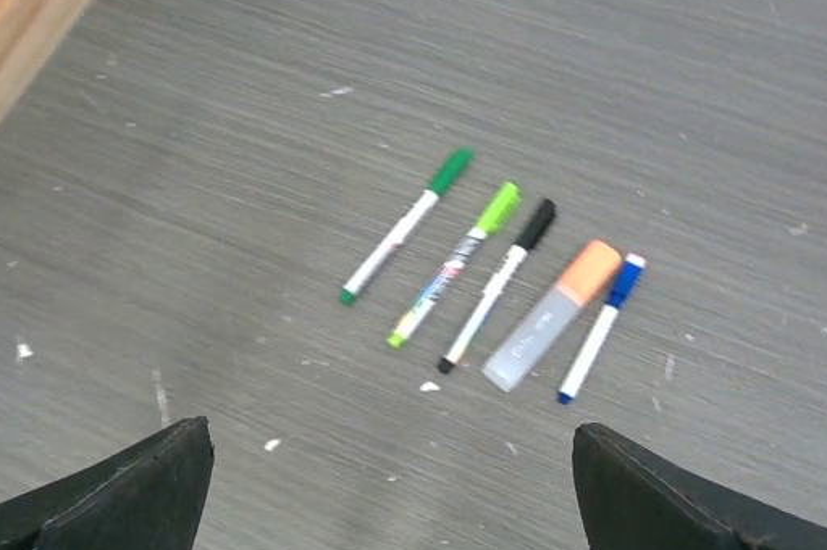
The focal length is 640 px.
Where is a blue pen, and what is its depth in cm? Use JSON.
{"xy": [635, 263], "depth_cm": 41.0}
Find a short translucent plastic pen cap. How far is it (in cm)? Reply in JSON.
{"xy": [598, 262], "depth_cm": 40.7}
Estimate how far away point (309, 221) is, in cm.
44.7
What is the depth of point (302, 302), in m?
0.429
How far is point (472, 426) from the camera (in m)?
0.398
